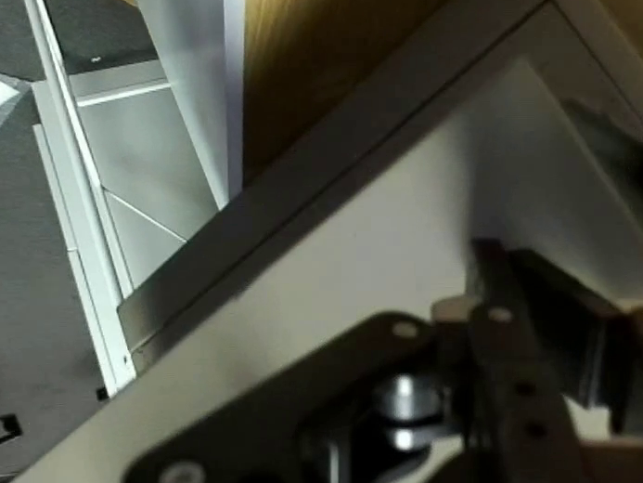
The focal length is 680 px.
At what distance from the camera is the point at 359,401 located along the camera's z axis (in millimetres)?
105

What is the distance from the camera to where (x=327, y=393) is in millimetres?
102

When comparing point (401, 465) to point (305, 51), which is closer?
point (401, 465)

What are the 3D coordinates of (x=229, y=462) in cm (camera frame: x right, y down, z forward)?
(-1.2, 2.8, 8.9)

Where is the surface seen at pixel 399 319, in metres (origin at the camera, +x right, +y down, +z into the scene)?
(0.014, 0.014, 0.121)

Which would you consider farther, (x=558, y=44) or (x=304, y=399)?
(x=558, y=44)

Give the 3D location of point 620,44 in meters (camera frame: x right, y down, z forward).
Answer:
(0.135, -0.089, 0.295)

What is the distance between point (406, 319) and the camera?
4.80 inches

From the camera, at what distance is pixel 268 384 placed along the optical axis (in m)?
0.106

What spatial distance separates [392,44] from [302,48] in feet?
0.182

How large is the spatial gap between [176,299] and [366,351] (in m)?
0.388

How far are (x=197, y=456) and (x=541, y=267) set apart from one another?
91 mm

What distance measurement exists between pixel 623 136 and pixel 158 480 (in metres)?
0.268

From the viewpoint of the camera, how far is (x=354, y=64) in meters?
0.376

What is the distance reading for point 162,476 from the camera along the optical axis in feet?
0.287

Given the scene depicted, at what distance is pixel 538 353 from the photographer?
10.5cm

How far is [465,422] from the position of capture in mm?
120

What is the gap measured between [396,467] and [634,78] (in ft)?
0.785

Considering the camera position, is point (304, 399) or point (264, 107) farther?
point (264, 107)

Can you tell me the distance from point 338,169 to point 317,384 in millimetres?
298

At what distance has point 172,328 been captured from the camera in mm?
486
